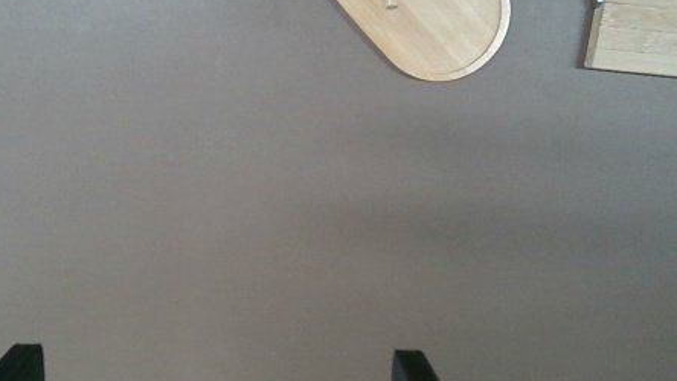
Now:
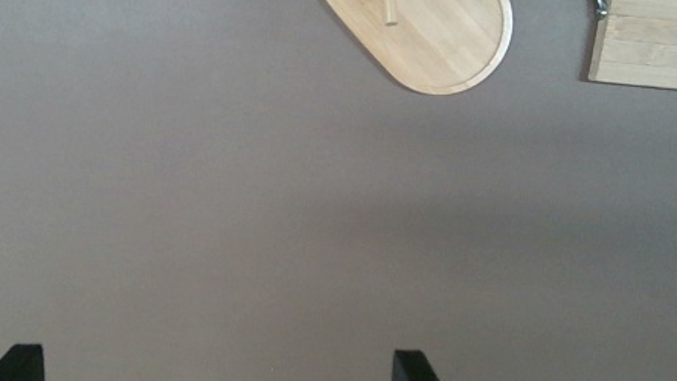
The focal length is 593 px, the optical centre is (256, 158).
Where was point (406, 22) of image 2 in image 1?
[406, 9]
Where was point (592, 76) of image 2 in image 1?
[588, 63]
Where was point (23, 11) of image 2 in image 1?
out of view
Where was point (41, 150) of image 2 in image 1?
[46, 135]
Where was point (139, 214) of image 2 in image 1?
[142, 198]
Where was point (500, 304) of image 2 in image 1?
[498, 288]
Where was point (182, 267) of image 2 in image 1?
[184, 251]
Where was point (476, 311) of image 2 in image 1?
[474, 295]
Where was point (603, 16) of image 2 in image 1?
[599, 3]
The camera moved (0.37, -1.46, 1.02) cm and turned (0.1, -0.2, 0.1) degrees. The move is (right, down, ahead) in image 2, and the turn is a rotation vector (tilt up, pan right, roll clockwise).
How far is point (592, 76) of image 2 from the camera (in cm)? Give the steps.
Match in image 1: (588, 63)
Lens distortion: small
Without the rotation = (588, 63) rotated by (-0.1, 0.2, -0.1) degrees = (590, 63)
Parallax in y = 63 − 76 = -13 px
Pixels from centre = 63 − 158 = -95 px
Depth = (focal length × move down − pixels from centre × move ahead) ÷ parallax = (593 × (-1.46) − (-95) × 1.02) ÷ (-13) = (-865.78 − (-96.9)) ÷ (-13) = -768.88 ÷ (-13) = 59.1 cm
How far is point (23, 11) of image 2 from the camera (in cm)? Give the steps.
Match in image 1: out of view, so can't triangulate
Depth by eye ≈ 59.9 cm
